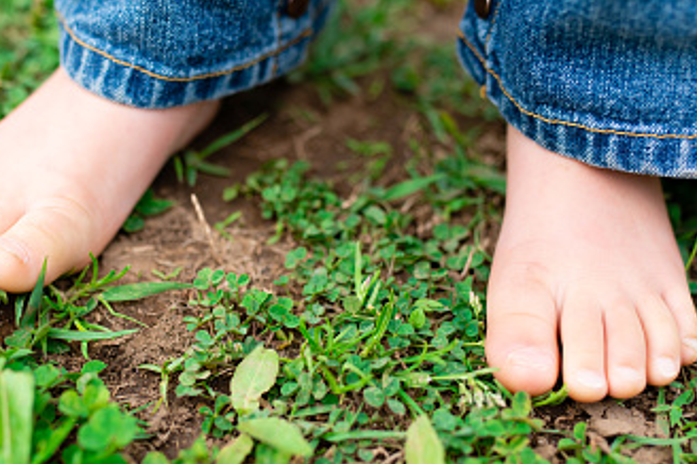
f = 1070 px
Estimate the distance from the camera to the rolled denim cuff @ x=171, y=81. I need it in cm. Leave out the unit. Answer: 33.6
